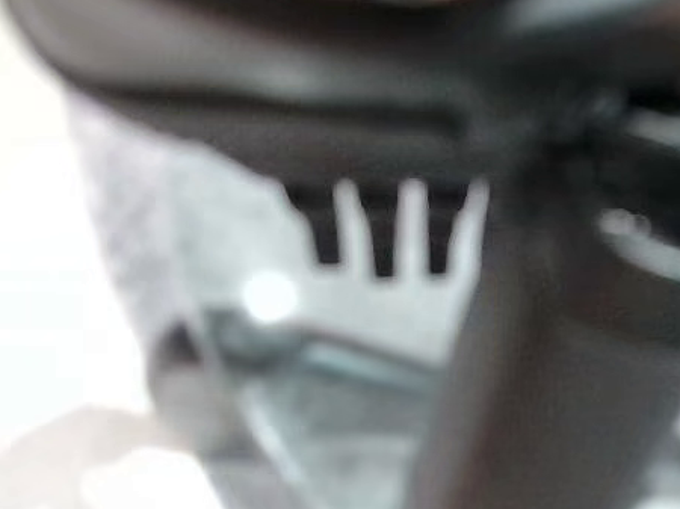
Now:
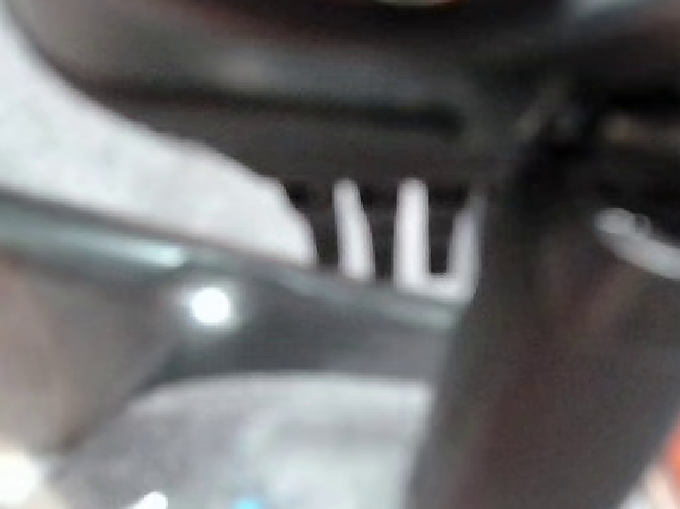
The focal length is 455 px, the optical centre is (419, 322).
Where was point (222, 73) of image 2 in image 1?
on the gripper
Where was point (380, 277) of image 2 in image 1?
on the gripper
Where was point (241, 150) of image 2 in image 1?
on the gripper
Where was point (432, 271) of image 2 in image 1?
on the gripper
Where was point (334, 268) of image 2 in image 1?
on the gripper
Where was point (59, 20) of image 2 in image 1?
on the gripper
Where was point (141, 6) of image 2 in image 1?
on the gripper
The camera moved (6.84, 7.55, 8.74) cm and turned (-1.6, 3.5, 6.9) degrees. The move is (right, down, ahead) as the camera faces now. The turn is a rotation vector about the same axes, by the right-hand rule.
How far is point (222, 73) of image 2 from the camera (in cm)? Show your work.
Same point in image 1: it moves with the camera, so can't triangulate
Estimated depth ≈ 5.1 cm
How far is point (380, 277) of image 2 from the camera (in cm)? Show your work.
Same point in image 1: it moves with the camera, so can't triangulate
Estimated depth ≈ 14.0 cm
